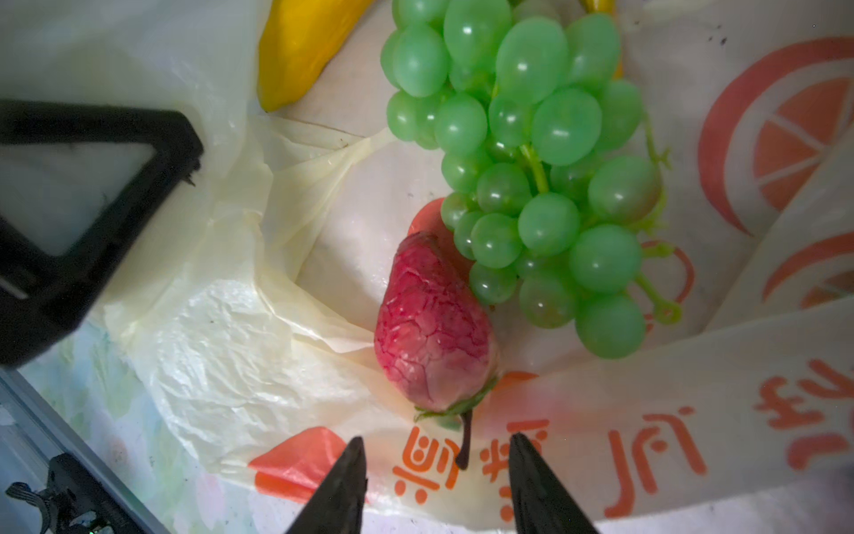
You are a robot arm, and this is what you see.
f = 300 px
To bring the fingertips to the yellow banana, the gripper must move 7cm left, 12cm up and 12cm forward.
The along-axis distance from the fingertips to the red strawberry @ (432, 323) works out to 3cm.
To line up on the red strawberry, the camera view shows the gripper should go up.
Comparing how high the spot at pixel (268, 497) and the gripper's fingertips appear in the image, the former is lower.
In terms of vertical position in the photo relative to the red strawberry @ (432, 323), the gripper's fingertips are further down.
